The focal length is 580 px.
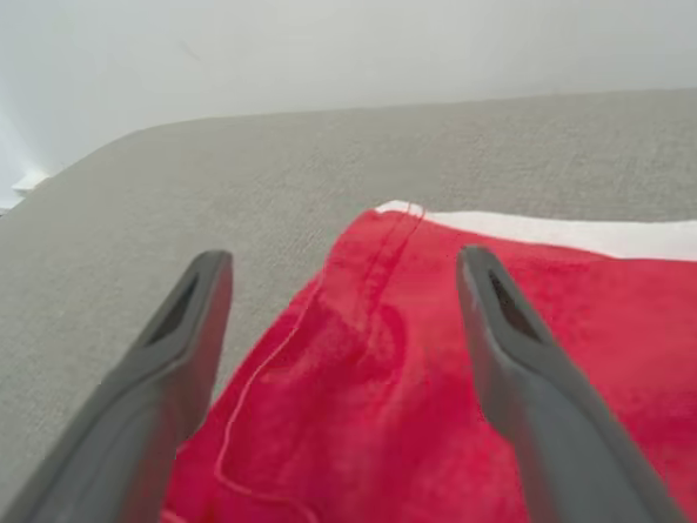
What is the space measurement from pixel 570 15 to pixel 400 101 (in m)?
0.194

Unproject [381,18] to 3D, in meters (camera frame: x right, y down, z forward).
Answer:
(0.033, -0.245, 0.569)

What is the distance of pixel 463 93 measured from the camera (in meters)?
0.574

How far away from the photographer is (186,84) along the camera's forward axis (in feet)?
2.490

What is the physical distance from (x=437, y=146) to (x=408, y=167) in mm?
27

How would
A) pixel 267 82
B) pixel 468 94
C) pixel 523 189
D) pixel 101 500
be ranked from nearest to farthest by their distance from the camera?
pixel 101 500
pixel 523 189
pixel 468 94
pixel 267 82

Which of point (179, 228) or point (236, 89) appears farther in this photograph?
point (236, 89)

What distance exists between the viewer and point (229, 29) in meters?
0.670

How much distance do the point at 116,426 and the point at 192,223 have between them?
35.2 cm

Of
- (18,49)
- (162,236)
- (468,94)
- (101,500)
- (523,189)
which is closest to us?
(101,500)

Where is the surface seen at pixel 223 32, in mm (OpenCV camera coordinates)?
(-147, -272, 676)

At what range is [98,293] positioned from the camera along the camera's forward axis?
379 millimetres

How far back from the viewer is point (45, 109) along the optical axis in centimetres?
95.2

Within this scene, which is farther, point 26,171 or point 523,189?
point 26,171

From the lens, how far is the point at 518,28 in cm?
51.0

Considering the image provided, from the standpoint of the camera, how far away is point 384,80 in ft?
2.003

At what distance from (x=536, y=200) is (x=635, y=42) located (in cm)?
28.5

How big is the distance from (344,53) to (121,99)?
1.304 ft

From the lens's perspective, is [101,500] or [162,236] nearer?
[101,500]

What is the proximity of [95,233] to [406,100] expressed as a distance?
339 millimetres

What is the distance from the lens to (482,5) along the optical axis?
514 mm

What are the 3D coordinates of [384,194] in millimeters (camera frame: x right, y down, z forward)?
(22, -41, 347)

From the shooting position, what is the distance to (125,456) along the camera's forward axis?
7.1 cm
